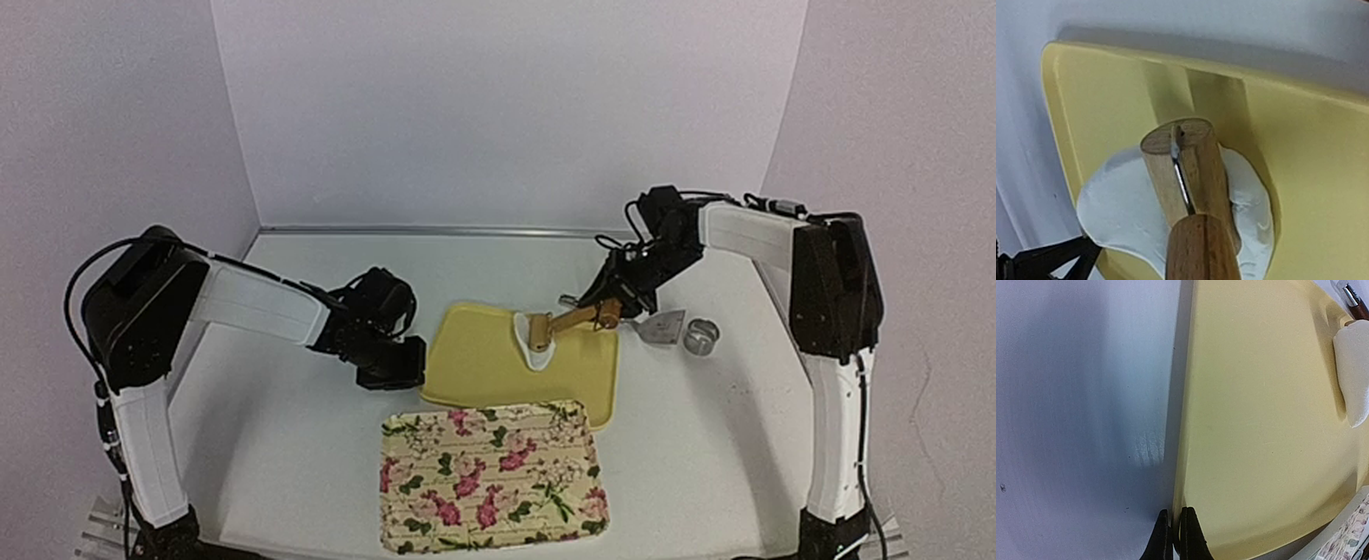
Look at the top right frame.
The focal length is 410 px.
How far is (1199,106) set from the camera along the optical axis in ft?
0.615

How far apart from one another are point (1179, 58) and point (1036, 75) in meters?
0.196

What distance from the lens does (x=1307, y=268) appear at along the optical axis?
0.565 feet

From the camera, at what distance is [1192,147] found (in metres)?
0.141

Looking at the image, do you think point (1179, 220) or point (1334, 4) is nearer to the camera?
point (1334, 4)

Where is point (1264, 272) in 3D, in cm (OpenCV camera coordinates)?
(3.7, 6.1, 17.8)

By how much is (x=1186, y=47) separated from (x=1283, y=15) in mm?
55

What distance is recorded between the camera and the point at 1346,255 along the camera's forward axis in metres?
0.152

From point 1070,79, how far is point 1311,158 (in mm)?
190

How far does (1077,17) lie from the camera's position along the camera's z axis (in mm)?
245

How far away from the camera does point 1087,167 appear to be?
0.314 metres

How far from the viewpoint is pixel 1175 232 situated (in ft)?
0.411

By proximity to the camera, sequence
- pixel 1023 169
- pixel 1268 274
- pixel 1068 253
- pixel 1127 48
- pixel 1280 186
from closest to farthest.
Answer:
pixel 1280 186
pixel 1268 274
pixel 1127 48
pixel 1068 253
pixel 1023 169

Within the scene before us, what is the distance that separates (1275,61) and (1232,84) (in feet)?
0.082

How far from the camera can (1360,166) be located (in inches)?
5.25

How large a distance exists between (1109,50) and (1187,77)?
6.2 cm

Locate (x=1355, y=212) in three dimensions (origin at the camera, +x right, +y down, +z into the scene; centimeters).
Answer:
(6.5, 2.7, 14.1)

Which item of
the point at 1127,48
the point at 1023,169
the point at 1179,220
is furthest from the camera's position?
the point at 1023,169

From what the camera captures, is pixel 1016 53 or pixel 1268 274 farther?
pixel 1016 53

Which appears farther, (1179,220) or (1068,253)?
(1068,253)

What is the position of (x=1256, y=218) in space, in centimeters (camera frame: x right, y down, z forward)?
(3.0, 3.1, 16.0)

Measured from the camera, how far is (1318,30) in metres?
0.128

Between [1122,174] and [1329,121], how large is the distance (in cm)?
8.4
